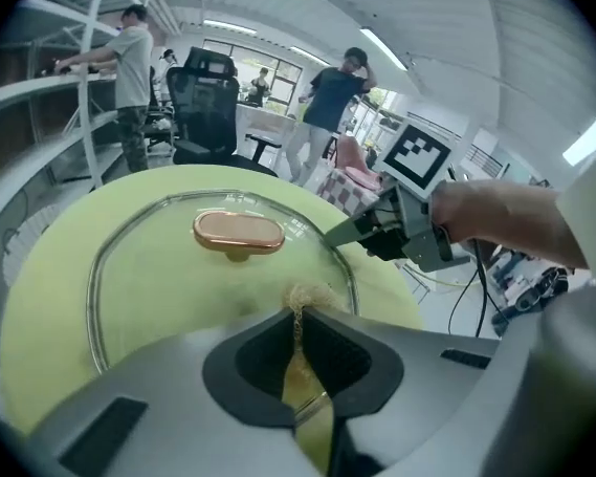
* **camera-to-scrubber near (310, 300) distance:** 121 millimetres
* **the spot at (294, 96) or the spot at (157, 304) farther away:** the spot at (294, 96)
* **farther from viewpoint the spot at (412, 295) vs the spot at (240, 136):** the spot at (240, 136)
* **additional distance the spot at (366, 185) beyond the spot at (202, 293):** 718 millimetres
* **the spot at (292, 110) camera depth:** 4363 millimetres
